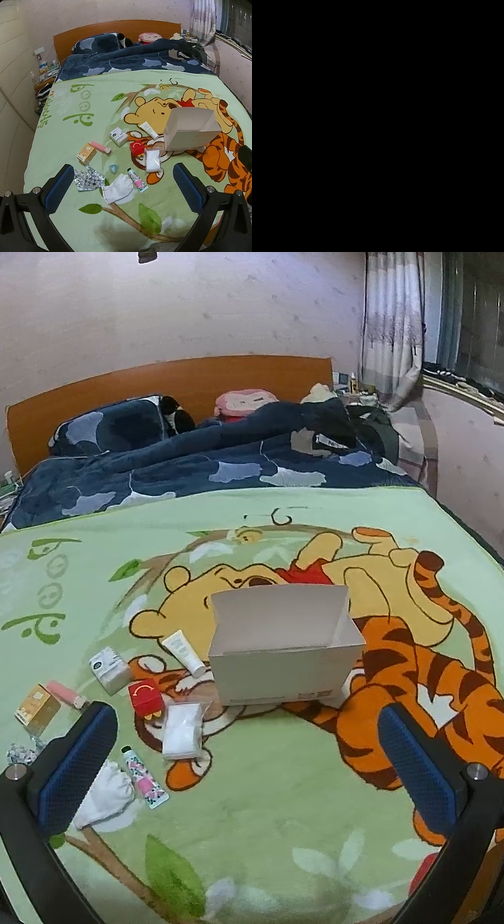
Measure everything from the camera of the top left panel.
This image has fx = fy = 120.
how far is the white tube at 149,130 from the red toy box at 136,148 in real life 4.6 in
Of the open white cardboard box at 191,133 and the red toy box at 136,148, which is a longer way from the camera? the red toy box
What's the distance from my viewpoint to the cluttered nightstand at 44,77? 50.7 in
